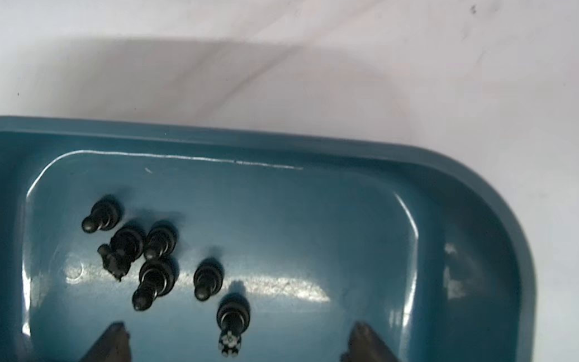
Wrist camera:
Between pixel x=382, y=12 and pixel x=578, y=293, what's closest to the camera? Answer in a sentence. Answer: Pixel x=382, y=12 sits closer.
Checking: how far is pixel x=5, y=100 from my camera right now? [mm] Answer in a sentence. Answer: It's about 185mm away.
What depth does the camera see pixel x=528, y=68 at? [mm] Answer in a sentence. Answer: It's about 201mm away.
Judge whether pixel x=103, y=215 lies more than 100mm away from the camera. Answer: yep
